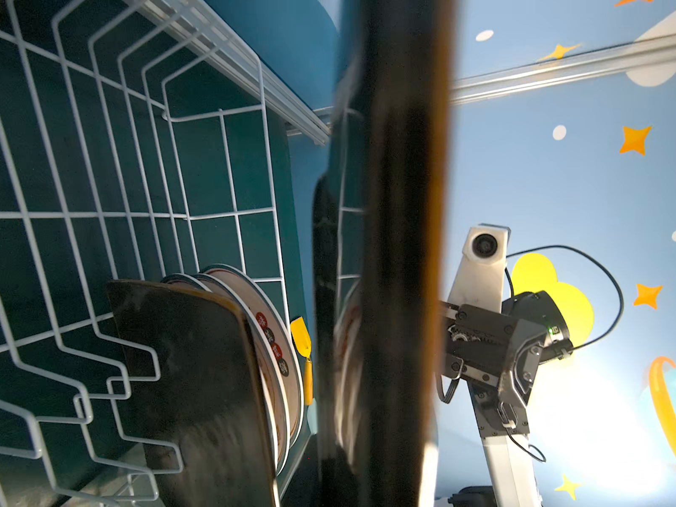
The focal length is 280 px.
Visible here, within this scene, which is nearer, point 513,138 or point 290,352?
point 290,352

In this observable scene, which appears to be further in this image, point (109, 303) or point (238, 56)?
point (238, 56)

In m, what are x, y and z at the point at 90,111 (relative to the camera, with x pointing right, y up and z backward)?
(-0.214, 0.113, -0.264)

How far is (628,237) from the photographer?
0.588 m

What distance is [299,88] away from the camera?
567 mm

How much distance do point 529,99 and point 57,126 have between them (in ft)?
2.465

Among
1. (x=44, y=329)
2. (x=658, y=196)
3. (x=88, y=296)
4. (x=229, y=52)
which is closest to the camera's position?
(x=44, y=329)

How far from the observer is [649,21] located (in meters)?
0.477

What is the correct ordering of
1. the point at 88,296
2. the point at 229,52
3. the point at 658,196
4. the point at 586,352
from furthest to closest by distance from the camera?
the point at 586,352
the point at 658,196
the point at 229,52
the point at 88,296

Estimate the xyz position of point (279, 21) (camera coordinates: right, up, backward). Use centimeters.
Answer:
(-7.3, 26.9, -38.7)

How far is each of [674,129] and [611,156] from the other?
0.339 ft

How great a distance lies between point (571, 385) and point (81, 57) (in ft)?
3.176

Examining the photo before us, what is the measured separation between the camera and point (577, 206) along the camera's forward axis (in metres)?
0.607

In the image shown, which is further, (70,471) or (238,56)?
(238,56)

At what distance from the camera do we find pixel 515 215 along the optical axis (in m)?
0.639

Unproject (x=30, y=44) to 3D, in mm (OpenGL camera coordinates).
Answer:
(-224, 143, -230)

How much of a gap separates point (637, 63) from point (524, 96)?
178mm

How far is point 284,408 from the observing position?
209 millimetres

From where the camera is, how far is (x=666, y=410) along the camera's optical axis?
1.935 feet

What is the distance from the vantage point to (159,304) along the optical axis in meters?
0.189

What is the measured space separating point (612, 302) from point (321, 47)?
0.753m

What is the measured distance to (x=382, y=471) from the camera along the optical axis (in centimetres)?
5.7

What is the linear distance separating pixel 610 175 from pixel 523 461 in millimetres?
574
